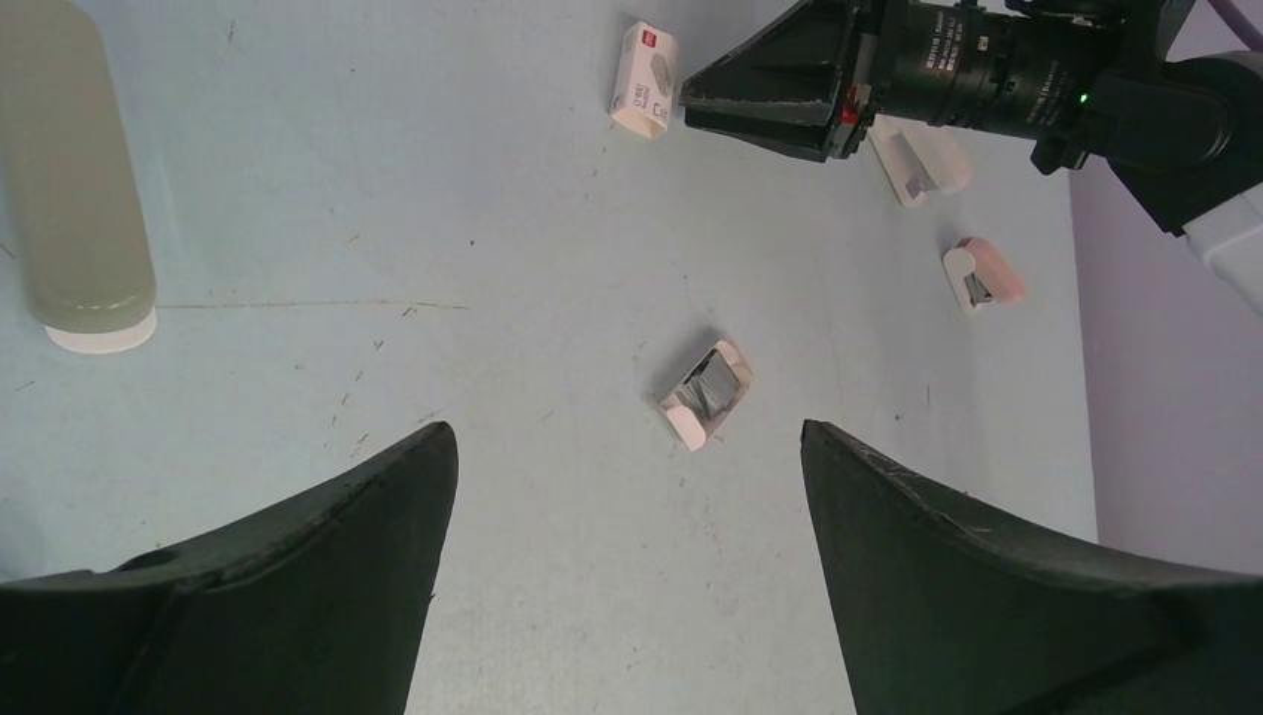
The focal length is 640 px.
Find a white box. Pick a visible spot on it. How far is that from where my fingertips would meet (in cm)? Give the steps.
Where the fingertips would meet: pixel (628, 436), depth ~ 14.9 cm
White box: pixel (651, 51), depth ~ 35.2 cm
Ahead = object depth - fingertip depth = 35.2 - 14.9 = 20.3 cm
Right of the fingertips ~ 1.1 cm
Down from the fingertips ~ -18.8 cm
Straight-line distance = sqrt(ahead**2 + right**2 + down**2) = sqrt(20.3**2 + 1.1**2 + (-18.8)**2) = 27.7 cm
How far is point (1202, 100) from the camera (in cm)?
26.3
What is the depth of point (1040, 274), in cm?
65.6
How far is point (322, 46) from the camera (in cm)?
27.1
